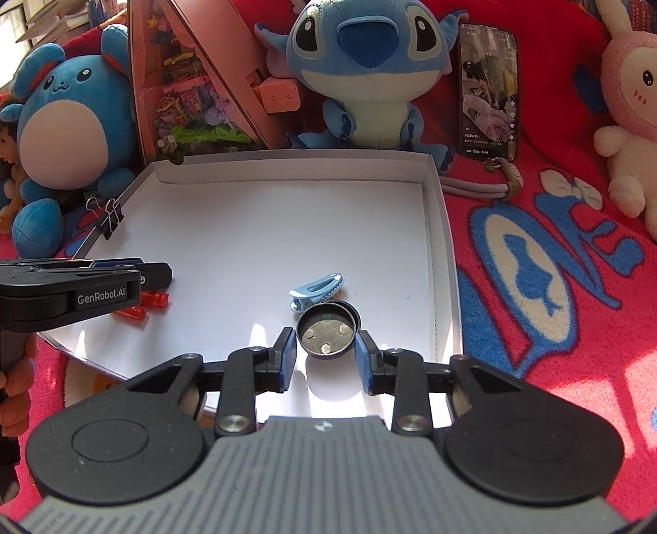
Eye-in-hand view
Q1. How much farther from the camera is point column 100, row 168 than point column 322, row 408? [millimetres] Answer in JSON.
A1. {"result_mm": 133}

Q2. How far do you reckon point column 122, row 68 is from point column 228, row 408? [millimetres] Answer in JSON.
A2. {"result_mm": 375}

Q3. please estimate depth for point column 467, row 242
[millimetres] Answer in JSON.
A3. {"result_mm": 221}

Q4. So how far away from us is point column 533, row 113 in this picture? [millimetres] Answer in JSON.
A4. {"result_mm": 271}

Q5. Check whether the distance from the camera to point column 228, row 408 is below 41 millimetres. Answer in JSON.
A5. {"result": false}

